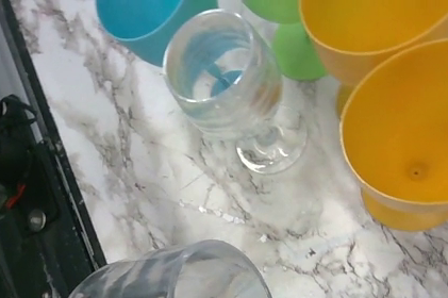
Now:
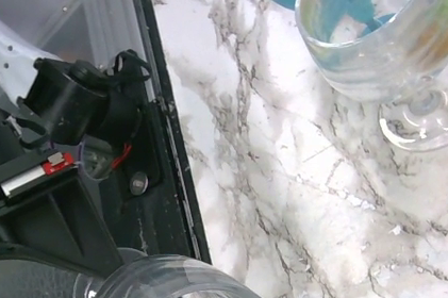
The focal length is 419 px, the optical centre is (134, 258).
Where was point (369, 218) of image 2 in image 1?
[242, 231]
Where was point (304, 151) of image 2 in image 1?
[182, 180]
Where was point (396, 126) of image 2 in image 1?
[250, 155]
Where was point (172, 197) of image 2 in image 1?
[71, 230]
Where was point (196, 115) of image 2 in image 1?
[83, 153]
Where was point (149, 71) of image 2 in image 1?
[34, 114]
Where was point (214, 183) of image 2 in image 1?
[108, 213]
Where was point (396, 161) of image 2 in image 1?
[254, 183]
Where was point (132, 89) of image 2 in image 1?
[19, 132]
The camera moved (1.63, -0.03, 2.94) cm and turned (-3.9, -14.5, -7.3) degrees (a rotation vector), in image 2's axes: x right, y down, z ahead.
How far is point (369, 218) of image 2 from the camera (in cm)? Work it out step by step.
Same point in image 1: (242, 231)
Lens distortion: small
Corrected for the turn = (242, 231) rotated by (3.9, 14.5, 7.3) degrees = (372, 221)
Shift in x = 372 − 369 = 3 px, too small to triangulate
Depth by eye ≈ 34.5 cm
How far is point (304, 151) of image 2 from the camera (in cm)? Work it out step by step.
Same point in image 1: (182, 180)
Lens distortion: small
Corrected for the turn = (182, 180) rotated by (3.9, 14.5, 7.3) degrees = (309, 158)
Shift in y = 158 − 151 = 7 px, too small to triangulate
Depth by eye ≈ 38.8 cm
